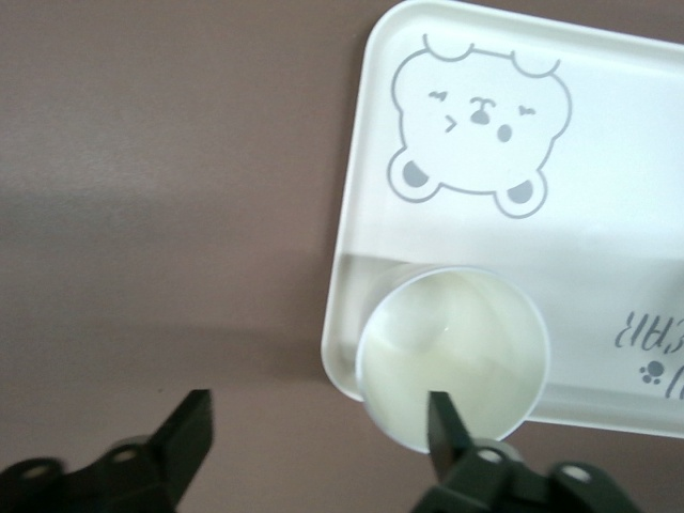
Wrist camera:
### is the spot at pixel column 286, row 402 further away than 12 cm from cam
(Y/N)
Y

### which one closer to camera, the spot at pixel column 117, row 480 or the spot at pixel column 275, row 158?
The spot at pixel column 117, row 480

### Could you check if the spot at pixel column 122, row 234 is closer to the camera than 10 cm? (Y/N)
N

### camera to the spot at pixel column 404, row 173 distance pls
~23.0 cm

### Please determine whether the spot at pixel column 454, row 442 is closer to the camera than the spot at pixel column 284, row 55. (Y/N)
Y

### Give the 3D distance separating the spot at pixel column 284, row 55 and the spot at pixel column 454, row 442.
~20.4 cm

